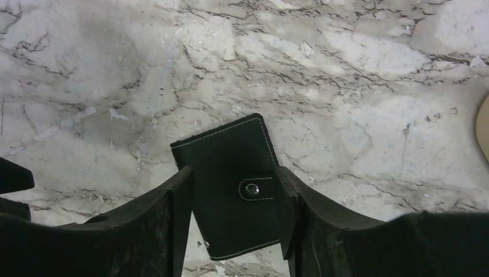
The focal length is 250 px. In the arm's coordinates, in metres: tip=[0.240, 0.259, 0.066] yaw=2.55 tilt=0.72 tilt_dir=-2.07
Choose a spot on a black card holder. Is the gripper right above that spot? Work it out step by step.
Black card holder: pixel (229, 156)
Going straight down, the gripper lands at: (241, 154)
Error right in the picture ≈ -0.009 m
Error up in the picture ≈ -0.001 m
Picture right, in the arm's axes = (cos(yaw), sin(yaw)) = (cos(2.55), sin(2.55)) = (-0.830, 0.558)
Picture up, in the arm's axes = (-sin(yaw), cos(yaw)) = (-0.558, -0.830)
Move = error right × picture right + error up × picture up = -0.009 × (-0.830, 0.558) + (-0.001) × (-0.558, -0.830) = (0.008, -0.004) m
Goal = tip + move = (0.240, 0.259) + (0.008, -0.004) = (0.248, 0.255) m
Distance to move = √(0.008² + (-0.004)²) = 0.009 m
Lined up (within 0.02 m)? 0.009 < 0.02, so yes
